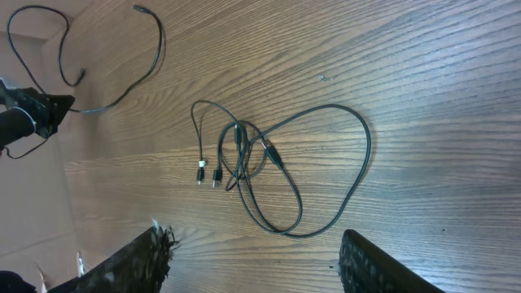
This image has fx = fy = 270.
TCP to the small connector at column 217, row 172 along tool axis: 33 centimetres
the small connector at column 217, row 172 horizontal side vs hand: left
